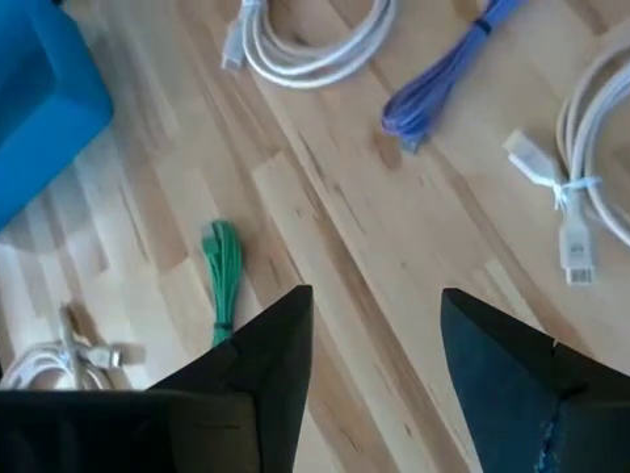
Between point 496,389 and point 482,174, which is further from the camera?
point 482,174

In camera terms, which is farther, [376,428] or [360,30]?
[360,30]

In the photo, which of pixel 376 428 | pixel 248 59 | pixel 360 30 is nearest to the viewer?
pixel 376 428

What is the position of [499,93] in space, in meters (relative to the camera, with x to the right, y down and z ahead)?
(0.131, -0.101, 0.293)

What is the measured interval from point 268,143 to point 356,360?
19.6cm

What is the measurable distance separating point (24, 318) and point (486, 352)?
0.536 metres

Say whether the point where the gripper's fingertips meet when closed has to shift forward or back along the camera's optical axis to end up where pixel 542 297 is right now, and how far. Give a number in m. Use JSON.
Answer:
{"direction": "forward", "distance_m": 0.155}

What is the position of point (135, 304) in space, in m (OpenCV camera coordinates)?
(-0.169, 0.064, 0.414)

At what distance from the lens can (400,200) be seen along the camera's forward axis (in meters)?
0.314

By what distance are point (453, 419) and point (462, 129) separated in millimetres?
202

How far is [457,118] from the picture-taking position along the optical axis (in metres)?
0.304

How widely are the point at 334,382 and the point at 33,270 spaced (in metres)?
0.372

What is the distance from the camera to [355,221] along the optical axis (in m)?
0.328

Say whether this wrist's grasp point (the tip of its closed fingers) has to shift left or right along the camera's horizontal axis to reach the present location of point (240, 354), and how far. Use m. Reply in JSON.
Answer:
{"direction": "left", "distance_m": 0.030}

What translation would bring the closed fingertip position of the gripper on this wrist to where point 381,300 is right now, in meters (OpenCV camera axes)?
(0.032, 0.027, 0.202)

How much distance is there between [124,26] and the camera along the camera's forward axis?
48.2 centimetres

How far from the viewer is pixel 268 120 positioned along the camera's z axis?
0.376 metres

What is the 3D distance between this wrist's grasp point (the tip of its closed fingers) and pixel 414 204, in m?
0.213

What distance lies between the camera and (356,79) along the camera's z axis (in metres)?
0.345

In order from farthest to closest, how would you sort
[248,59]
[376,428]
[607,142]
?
[248,59] > [376,428] > [607,142]

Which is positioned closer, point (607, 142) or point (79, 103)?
point (607, 142)

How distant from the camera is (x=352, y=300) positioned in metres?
0.320

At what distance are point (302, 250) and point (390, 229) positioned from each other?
0.074 meters

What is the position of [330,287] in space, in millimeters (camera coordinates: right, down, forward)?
(12, 39, 330)

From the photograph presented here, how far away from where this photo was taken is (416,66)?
32.3cm

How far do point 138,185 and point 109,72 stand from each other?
14.5 cm

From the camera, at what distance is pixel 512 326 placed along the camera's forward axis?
7.9cm
